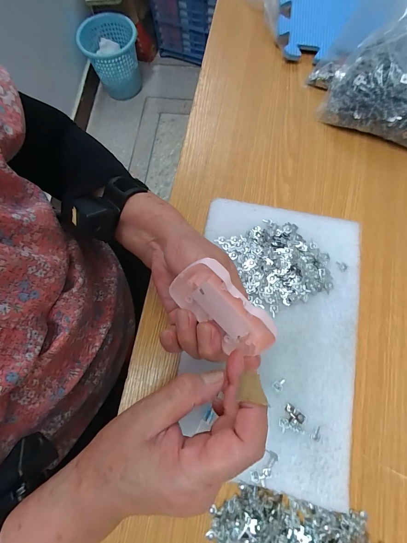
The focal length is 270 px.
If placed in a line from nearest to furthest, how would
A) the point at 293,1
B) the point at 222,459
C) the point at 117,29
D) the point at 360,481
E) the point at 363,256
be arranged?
the point at 222,459, the point at 360,481, the point at 363,256, the point at 293,1, the point at 117,29

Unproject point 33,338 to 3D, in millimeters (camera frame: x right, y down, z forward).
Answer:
(-163, 64, 257)

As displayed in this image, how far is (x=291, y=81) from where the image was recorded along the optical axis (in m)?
0.41

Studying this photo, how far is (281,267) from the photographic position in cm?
31.3

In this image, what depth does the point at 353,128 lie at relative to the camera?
365 mm

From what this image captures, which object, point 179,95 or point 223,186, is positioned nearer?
point 223,186

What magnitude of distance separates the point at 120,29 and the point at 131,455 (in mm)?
1724

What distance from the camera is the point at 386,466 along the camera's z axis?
0.27 m

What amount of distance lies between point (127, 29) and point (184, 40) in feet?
0.96

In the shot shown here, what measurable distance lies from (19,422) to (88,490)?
0.15 meters

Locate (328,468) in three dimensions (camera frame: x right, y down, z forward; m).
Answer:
(0.124, 0.196, 0.267)

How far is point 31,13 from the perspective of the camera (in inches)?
48.25

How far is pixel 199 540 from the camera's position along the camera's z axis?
10.47 inches

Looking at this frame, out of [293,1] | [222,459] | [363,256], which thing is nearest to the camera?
[222,459]

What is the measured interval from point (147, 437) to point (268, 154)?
1.151ft

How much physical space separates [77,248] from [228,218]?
20.1 centimetres

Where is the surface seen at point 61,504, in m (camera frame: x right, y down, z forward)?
(-0.092, 0.151, 0.174)

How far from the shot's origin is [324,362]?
0.29 metres

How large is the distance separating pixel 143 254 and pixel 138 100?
60.58 inches

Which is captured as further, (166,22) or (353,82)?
(166,22)

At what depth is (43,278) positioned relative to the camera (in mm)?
261

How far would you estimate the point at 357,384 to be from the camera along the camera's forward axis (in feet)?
0.94

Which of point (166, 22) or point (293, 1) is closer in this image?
point (293, 1)
